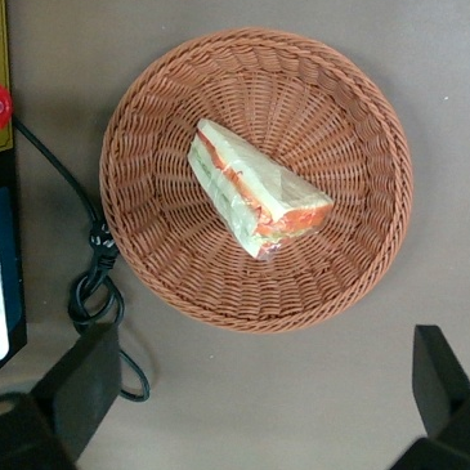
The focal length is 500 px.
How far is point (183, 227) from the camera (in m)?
0.519
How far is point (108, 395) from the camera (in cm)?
14.2
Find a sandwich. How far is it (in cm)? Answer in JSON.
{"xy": [255, 187], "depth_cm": 40.9}
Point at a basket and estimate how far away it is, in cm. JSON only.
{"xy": [150, 115], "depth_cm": 47.4}
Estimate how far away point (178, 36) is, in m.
0.487
